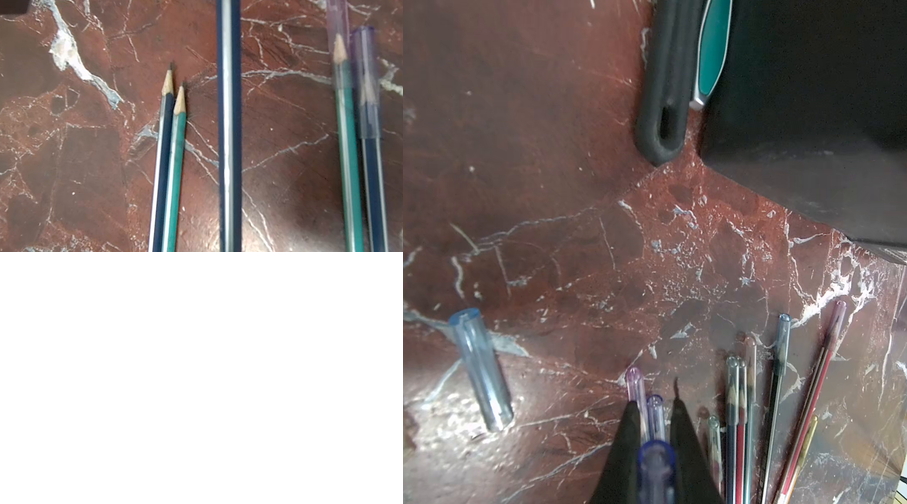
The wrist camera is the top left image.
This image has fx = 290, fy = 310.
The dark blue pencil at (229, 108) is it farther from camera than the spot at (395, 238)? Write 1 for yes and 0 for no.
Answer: 0
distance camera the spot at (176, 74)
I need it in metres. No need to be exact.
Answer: approximately 0.17m
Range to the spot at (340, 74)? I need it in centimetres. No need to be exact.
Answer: approximately 13cm
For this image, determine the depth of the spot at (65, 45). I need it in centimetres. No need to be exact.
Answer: approximately 20cm
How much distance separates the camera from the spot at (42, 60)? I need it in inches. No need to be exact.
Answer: approximately 8in
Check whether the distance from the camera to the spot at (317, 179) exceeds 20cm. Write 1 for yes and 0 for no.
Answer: 0
